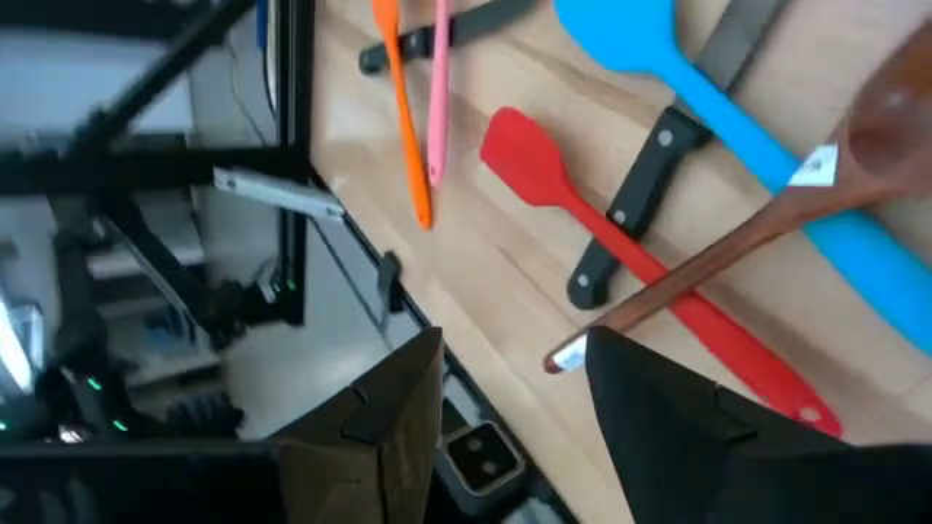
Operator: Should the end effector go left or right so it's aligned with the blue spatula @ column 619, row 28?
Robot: Right.
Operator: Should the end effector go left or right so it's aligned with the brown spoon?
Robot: Right.
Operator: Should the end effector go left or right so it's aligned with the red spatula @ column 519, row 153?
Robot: Right.
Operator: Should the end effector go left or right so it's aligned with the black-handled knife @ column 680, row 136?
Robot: Right.
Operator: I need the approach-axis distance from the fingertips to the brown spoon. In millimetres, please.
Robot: 36 mm.
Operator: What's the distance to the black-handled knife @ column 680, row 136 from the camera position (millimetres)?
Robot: 182 mm.
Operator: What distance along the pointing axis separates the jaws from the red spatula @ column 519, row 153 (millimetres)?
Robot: 157 mm.
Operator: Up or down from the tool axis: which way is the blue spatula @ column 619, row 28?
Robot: Up.
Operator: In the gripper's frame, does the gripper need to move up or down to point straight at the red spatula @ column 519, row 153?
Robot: Up.
